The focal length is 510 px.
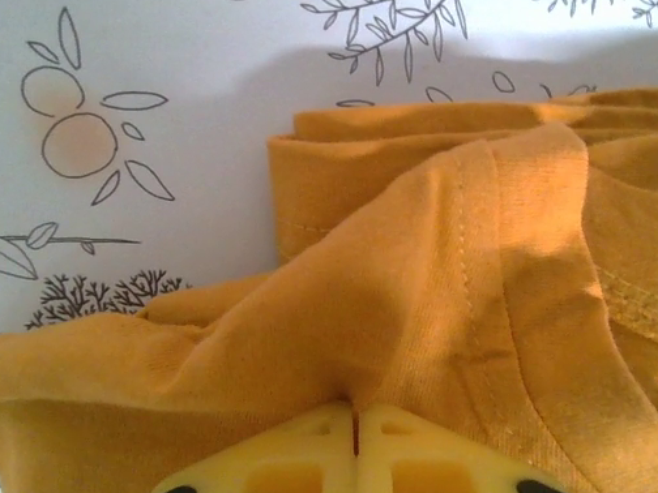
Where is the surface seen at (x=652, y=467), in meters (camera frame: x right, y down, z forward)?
(0.057, 0.039, 0.087)

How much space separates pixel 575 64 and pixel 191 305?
3.91 inches

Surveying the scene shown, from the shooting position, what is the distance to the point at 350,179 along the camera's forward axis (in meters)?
0.095

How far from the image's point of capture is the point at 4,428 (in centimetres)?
9.0

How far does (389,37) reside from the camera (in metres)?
0.103

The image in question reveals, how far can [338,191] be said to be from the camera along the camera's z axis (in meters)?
0.096

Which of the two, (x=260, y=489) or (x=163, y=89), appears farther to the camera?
(x=163, y=89)

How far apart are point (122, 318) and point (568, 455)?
0.276ft

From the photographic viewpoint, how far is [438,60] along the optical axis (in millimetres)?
106

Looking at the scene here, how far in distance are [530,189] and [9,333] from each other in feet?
0.313

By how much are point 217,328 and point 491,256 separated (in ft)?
0.159

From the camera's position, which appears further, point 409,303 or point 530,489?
point 409,303

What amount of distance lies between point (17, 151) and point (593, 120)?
0.111 metres

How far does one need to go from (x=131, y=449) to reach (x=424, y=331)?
55 millimetres

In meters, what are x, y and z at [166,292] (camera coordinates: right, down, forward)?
(-0.031, 0.009, 0.099)

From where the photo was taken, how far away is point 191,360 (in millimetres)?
86

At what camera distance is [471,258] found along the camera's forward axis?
0.283 feet

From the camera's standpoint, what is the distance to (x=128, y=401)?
8.6 centimetres

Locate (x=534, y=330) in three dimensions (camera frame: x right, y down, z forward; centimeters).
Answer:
(3.7, 1.5, 8.9)

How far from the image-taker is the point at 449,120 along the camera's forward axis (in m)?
0.100

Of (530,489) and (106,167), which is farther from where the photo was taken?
(106,167)
